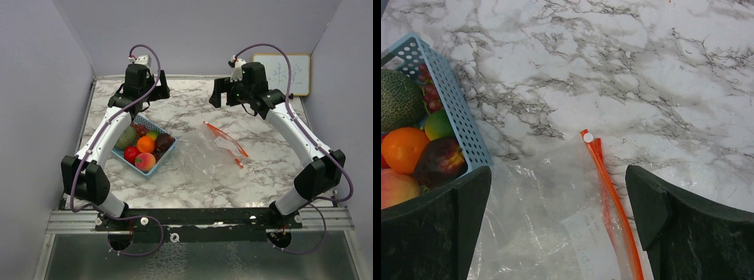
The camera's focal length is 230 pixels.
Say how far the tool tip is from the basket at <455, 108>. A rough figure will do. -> 335 mm
